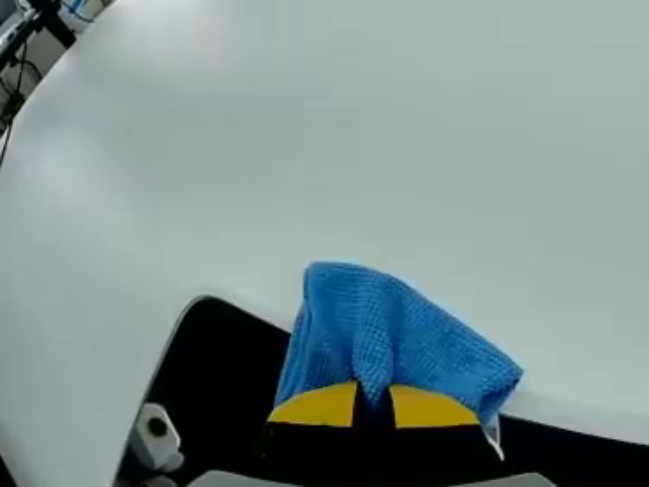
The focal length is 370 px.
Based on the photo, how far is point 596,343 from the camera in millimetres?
114

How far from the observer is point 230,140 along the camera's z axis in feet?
0.716

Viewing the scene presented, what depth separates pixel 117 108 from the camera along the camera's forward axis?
0.291 meters

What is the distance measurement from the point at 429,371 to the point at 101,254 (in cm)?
21.0

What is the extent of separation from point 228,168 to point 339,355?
135 millimetres

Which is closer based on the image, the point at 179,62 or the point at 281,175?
the point at 281,175

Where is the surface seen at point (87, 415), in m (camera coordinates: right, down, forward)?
(-0.138, 0.102, 0.166)

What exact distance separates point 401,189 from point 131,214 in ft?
0.556

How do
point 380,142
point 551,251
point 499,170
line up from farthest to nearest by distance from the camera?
point 380,142 > point 499,170 > point 551,251

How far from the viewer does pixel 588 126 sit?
0.503ft

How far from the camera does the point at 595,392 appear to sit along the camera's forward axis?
0.350 ft

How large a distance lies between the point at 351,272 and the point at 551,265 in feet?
0.277

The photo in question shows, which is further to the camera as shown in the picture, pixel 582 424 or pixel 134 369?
pixel 134 369

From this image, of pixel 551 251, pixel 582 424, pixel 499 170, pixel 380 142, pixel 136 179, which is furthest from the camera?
pixel 136 179

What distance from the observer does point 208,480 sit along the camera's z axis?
0.195 ft

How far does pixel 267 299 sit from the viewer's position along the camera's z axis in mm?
165

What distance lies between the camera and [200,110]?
243mm

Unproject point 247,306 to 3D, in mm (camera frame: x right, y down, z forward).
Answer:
(-35, 29, 165)

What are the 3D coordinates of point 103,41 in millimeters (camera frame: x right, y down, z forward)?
(-338, -291, 420)

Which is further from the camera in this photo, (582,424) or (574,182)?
(574,182)

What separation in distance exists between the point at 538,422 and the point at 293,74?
23.9cm

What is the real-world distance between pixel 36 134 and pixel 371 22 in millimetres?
428

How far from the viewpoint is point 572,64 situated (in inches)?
6.78
